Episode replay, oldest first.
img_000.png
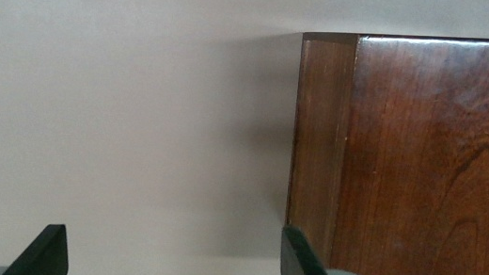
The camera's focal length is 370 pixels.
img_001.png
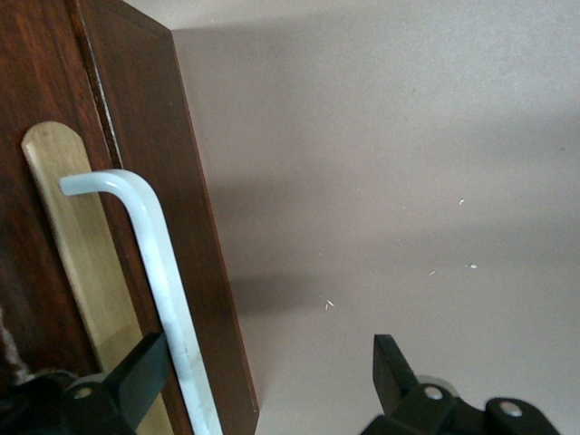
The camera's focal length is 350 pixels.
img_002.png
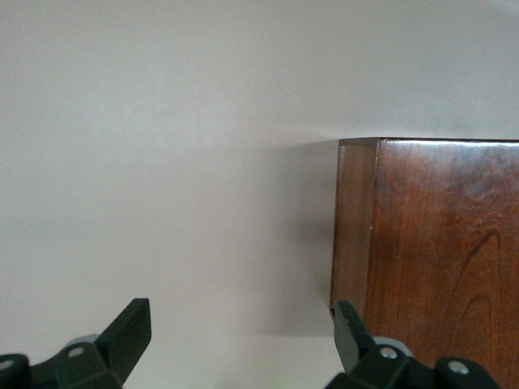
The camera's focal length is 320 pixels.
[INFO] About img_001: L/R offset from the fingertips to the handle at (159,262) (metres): 0.042 left
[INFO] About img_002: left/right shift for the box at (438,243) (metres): 0.237 right
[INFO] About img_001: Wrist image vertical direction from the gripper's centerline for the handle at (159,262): up
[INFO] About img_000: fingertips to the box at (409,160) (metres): 0.348
